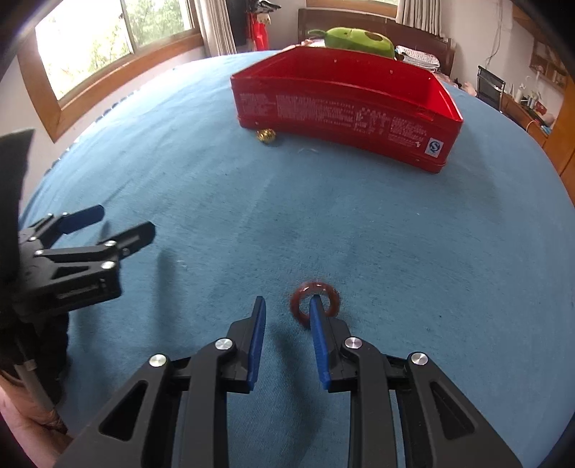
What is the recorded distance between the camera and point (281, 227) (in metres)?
0.162

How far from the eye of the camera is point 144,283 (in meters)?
0.146

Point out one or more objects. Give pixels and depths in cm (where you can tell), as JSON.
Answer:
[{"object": "open red tin box", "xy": [345, 112], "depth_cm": 17.9}, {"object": "green plush toy", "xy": [356, 41]}, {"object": "red-brown ring", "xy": [333, 299]}]

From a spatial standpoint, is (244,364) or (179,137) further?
(179,137)

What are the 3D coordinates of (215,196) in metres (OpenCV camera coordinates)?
(-0.063, -0.043, 0.182)

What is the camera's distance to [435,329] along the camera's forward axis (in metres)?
0.117

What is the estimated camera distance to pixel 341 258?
148 millimetres

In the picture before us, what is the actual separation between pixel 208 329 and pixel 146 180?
0.603ft

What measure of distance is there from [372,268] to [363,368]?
0.090 m

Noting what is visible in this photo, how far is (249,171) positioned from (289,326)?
0.140 meters

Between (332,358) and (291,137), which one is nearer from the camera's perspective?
(332,358)

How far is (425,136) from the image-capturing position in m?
0.161

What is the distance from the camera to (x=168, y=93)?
37.6 cm

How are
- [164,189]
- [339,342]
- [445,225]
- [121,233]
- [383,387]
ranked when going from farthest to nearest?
[164,189], [445,225], [121,233], [339,342], [383,387]

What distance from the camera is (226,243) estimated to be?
0.518 feet

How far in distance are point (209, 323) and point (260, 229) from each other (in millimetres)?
76

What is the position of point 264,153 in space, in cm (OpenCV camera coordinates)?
(-2.3, -9.2, 20.8)

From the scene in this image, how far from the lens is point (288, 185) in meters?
0.183
